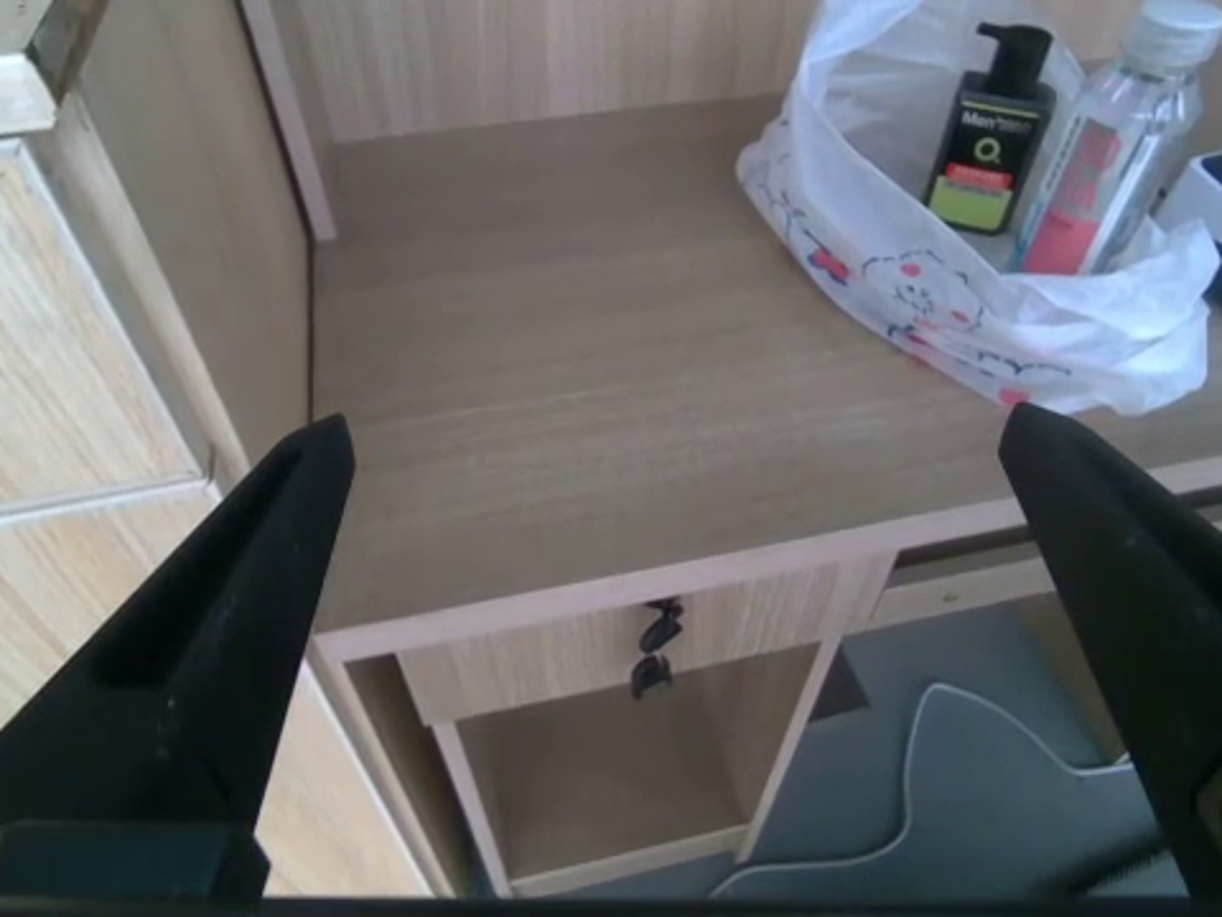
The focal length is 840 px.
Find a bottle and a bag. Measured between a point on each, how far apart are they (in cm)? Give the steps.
Bottle: at (1118, 154), depth ≈ 41.3 cm
Bag: at (1062, 342), depth ≈ 43.1 cm
Offset across the image ≈ 9.4 cm
Depth offset = 43.1 - 41.3 = 1.8 cm
Straight-line distance = √(offset across the image² + depth offset²) = √(9.4² + 1.8²) = 9.6 cm
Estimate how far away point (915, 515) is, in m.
0.433
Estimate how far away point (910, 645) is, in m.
1.160
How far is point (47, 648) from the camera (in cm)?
35.2
